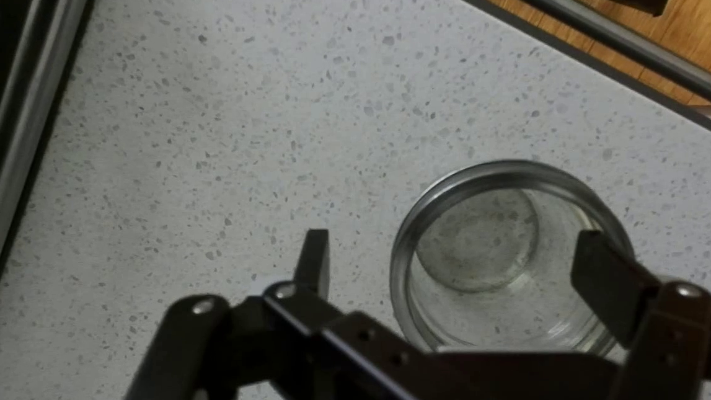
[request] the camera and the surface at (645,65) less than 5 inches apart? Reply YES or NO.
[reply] NO
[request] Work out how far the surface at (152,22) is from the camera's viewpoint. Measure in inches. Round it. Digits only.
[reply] 9
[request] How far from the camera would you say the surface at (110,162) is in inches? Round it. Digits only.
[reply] 9
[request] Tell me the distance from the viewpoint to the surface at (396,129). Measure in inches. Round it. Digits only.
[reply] 9
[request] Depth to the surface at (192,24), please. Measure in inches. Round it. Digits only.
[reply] 9
